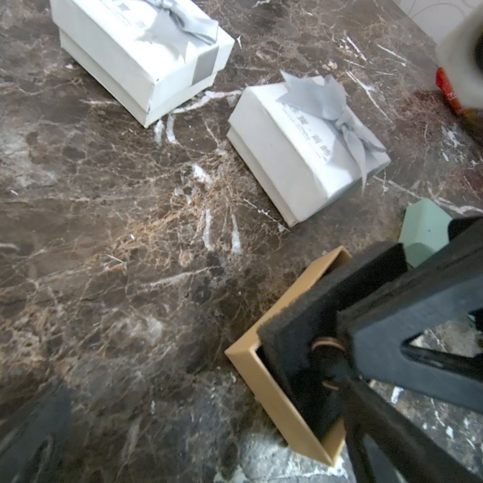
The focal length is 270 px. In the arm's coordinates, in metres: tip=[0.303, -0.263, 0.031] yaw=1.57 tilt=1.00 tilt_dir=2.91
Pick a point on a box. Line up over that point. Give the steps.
Box: pixel (289, 145)
Spot straight below the gripper: (186, 393)
Gap right in the image ~ 0.043 m
Gap up in the image ~ 0.109 m
Image right, in the arm's axes = (cos(yaw), sin(yaw)) = (cos(1.57), sin(1.57)) = (0.001, 1.000)
Image up, in the arm's axes = (-sin(yaw), cos(yaw)) = (-1.000, 0.001)
Move = gap right * image right + gap up * image up = 0.043 * (0.001, 1.000) + 0.109 * (-1.000, 0.001) = (-0.109, 0.043) m
New position = tip + move = (0.303, -0.263) + (-0.109, 0.043) = (0.194, -0.220) m
Length of the move = sqrt((-0.109)**2 + 0.043**2) = 0.117 m
Lined up before the move (within 0.02 m)? 0.117 >= 0.02, so no
